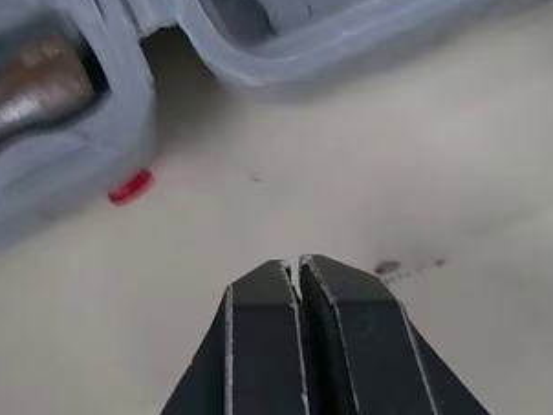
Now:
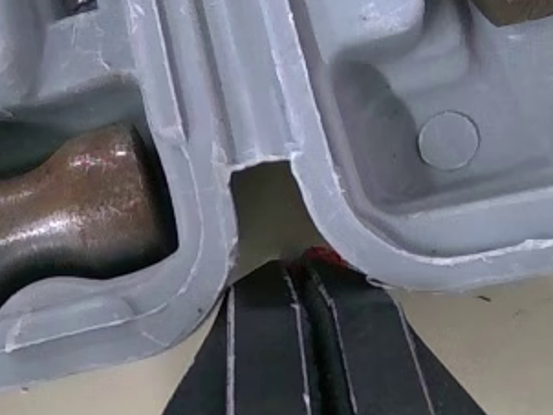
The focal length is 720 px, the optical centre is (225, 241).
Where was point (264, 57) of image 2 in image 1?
out of view
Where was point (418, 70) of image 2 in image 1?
out of view
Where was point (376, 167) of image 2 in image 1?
[240, 30]
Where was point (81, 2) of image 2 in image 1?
out of view
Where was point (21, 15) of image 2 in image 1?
out of view
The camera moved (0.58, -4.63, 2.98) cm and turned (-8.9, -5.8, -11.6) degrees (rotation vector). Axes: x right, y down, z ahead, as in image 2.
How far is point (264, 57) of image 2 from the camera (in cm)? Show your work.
In image 1: out of view, so can't triangulate
Depth by eye ≈ 8.8 cm
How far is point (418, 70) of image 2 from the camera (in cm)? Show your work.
In image 1: out of view, so can't triangulate
Depth by eye ≈ 9.6 cm
